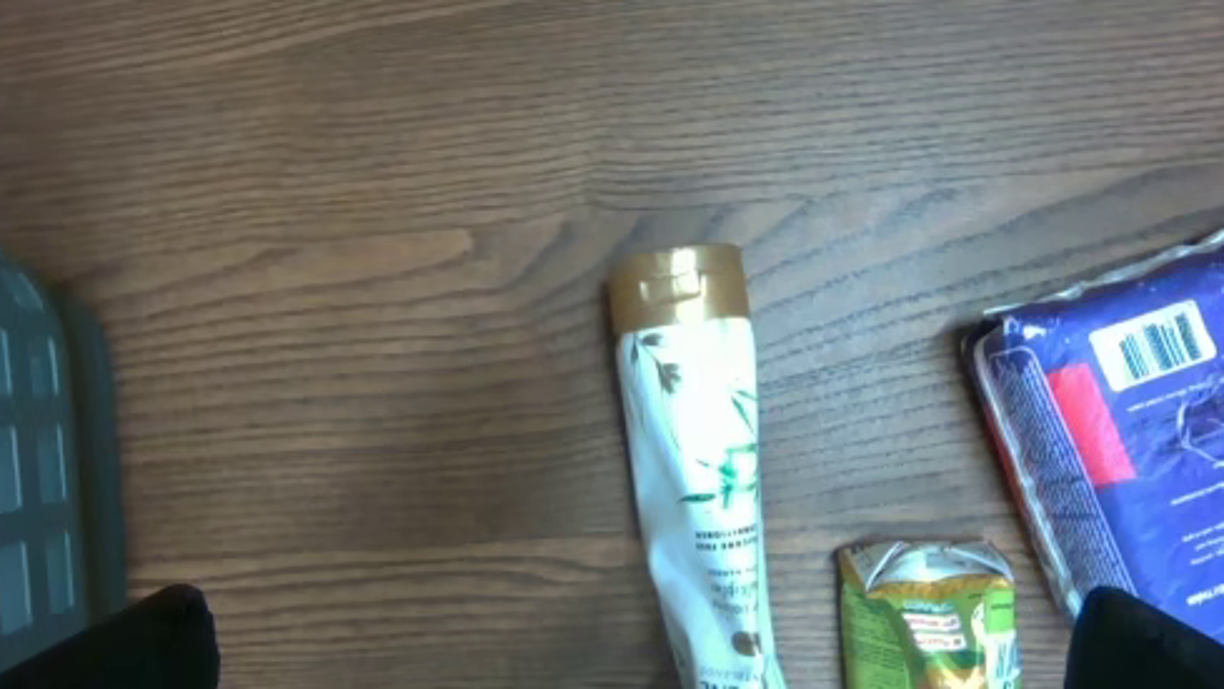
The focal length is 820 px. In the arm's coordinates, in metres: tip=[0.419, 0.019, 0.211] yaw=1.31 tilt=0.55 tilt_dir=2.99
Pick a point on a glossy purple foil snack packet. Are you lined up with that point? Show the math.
Glossy purple foil snack packet: pixel (1200, 384)
Spot straight below the gripper: (656, 494)
Error right in the image ≈ 0.164 m
Error up in the image ≈ 0.037 m
Image right, in the arm's axes = (cos(yaw), sin(yaw)) = (cos(1.31), sin(1.31)) = (0.258, 0.966)
Image up, in the arm's axes = (-sin(yaw), cos(yaw)) = (-0.966, 0.258)
Move = error right × image right + error up × image up = 0.164 × (0.258, 0.966) + 0.037 × (-0.966, 0.258) = (0.007, 0.168) m
Goal = tip + move = (0.419, 0.019) + (0.007, 0.168) = (0.426, 0.187) m
Distance to move = √(0.007² + 0.168²) = 0.168 m
Lined up (within 0.02 m)? 0.168 ≥ 0.02, so no
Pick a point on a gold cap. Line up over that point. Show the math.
Gold cap: pixel (682, 284)
Spot straight below the gripper: (656, 494)
Error right in the image ≈ 0.009 m
Error up in the image ≈ 0.069 m
Image right, in the arm's axes = (cos(yaw), sin(yaw)) = (cos(1.31), sin(1.31)) = (0.258, 0.966)
Image up, in the arm's axes = (-sin(yaw), cos(yaw)) = (-0.966, 0.258)
Move = error right × image right + error up × image up = 0.009 × (0.258, 0.966) + 0.069 × (-0.966, 0.258) = (-0.064, 0.026) m
Goal = tip + move = (0.419, 0.019) + (-0.064, 0.026) = (0.355, 0.045) m
Distance to move = √((-0.064)² + 0.026²) = 0.069 m
Already lined up (within 0.02 m)? 0.069 ≥ 0.02, so no
